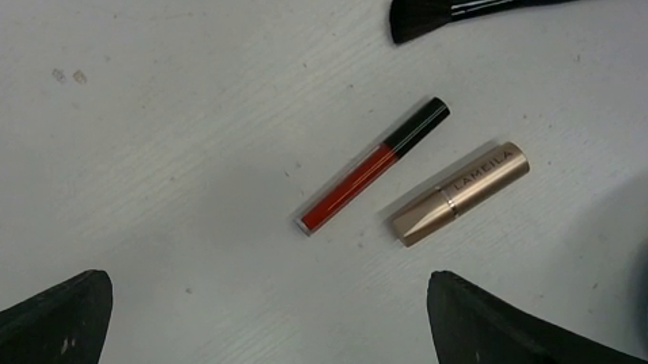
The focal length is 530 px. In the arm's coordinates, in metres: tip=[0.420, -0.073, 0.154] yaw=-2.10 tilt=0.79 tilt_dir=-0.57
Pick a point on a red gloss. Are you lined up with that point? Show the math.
Red gloss: pixel (382, 156)
Where the gripper would land, going straight down: (268, 227)
Error right in the picture ~ 0.063 m
Error up in the picture ~ 0.039 m
Picture right, in the arm's axes = (cos(yaw), sin(yaw)) = (cos(-2.10), sin(-2.10)) = (-0.505, -0.863)
Picture up, in the arm's axes = (-sin(yaw), cos(yaw)) = (0.863, -0.505)
Move = error right * picture right + error up * picture up = 0.063 * (-0.505, -0.863) + 0.039 * (0.863, -0.505) = (0.002, -0.074) m
New position = tip + move = (0.420, -0.073) + (0.002, -0.074) = (0.422, -0.147) m
Length of the move = sqrt(0.002**2 + (-0.074)**2) = 0.074 m
Lined up (within 0.02 m)? 0.074 >= 0.02, so no
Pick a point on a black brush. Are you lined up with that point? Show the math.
Black brush: pixel (418, 10)
Where the gripper would land, going straight down: (268, 227)
Error right in the picture ~ 0.081 m
Error up in the picture ~ 0.117 m
Picture right, in the arm's axes = (cos(yaw), sin(yaw)) = (cos(-2.10), sin(-2.10)) = (-0.505, -0.863)
Picture up, in the arm's axes = (-sin(yaw), cos(yaw)) = (0.863, -0.505)
Move = error right * picture right + error up * picture up = 0.081 * (-0.505, -0.863) + 0.117 * (0.863, -0.505) = (0.060, -0.129) m
New position = tip + move = (0.420, -0.073) + (0.060, -0.129) = (0.480, -0.202) m
Length of the move = sqrt(0.060**2 + (-0.129)**2) = 0.142 m
Lined up (within 0.02 m)? 0.142 >= 0.02, so no
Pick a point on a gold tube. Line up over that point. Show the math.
Gold tube: pixel (467, 188)
Where the gripper would land, going straight down: (268, 227)
Error right in the picture ~ 0.108 m
Error up in the picture ~ 0.021 m
Picture right, in the arm's axes = (cos(yaw), sin(yaw)) = (cos(-2.10), sin(-2.10)) = (-0.505, -0.863)
Picture up, in the arm's axes = (-sin(yaw), cos(yaw)) = (0.863, -0.505)
Move = error right * picture right + error up * picture up = 0.108 * (-0.505, -0.863) + 0.021 * (0.863, -0.505) = (-0.036, -0.104) m
New position = tip + move = (0.420, -0.073) + (-0.036, -0.104) = (0.384, -0.177) m
Length of the move = sqrt((-0.036)**2 + (-0.104)**2) = 0.110 m
Lined up to begin with (within 0.02 m)? 0.110 >= 0.02, so no
